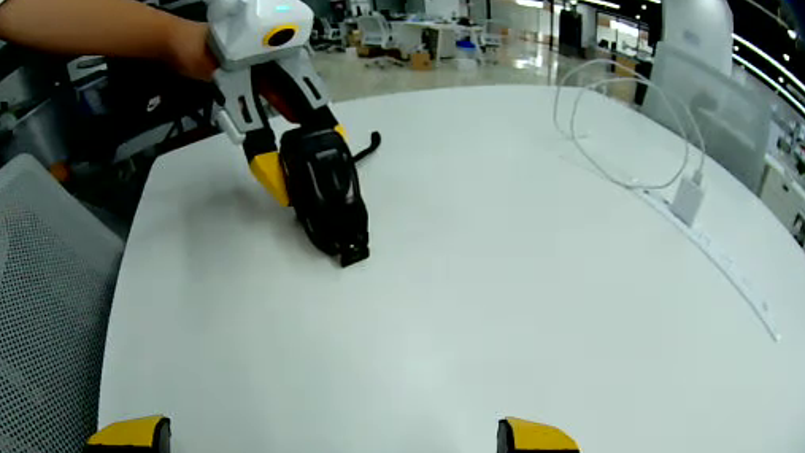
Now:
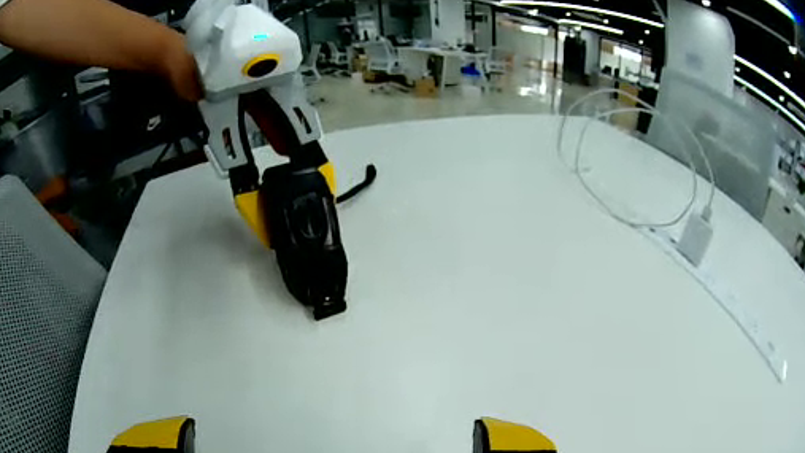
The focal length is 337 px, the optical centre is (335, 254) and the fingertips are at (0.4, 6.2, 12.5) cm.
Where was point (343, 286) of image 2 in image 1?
[366, 235]
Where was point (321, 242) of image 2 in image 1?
[343, 195]
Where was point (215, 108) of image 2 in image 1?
[230, 77]
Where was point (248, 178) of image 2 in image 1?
[266, 140]
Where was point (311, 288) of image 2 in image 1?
[336, 239]
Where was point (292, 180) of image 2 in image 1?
[307, 142]
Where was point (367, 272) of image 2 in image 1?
[380, 229]
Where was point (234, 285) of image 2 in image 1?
[251, 244]
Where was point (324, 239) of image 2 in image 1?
[346, 192]
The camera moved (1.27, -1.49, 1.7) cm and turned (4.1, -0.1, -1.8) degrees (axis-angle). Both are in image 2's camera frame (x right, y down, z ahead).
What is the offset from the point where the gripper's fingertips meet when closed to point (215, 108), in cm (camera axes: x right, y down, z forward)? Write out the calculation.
In image 1: (230, 77)
Lens distortion: significant, but it mostly cancels in the depth
Corrected for the turn = (230, 77) rotated by (-4.1, 0.1, 1.8) degrees = (239, 104)
Parallax in x = 239 − 215 = 24 px
Pixels from centre = 239 − 335 = -96 px
Depth = (focal length × move right − pixels from centre × move ahead) / parallax = (337 × 1.27 − (-96) × 1.7) / 24 = (427.99 − (-163.2)) / 24 = 591.19 / 24 = 24.6 cm
Right of the camera ≈ -9.9 cm
Down from the camera ≈ -12.0 cm
Offset = (right, down, depth) − fingertips = (-9.9, -12.0, 24.6) − (0.4, 6.2, 12.5) = (-10.3, -18.2, 12.1) cm
Is that point where the fingertips would close? no
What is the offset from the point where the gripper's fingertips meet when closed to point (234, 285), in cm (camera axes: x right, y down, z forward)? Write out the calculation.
In image 1: (251, 244)
Lens distortion: too large to triangulate
Estimated depth ≈ 27.2 cm
Right of the camera ≈ -8.4 cm
Down from the camera ≈ 2.6 cm
Offset = (right, down, depth) − fingertips = (-8.4, 2.6, 27.2) − (0.4, 6.2, 12.5) = (-8.8, -3.6, 14.7) cm
Is that point where the fingertips would close? no
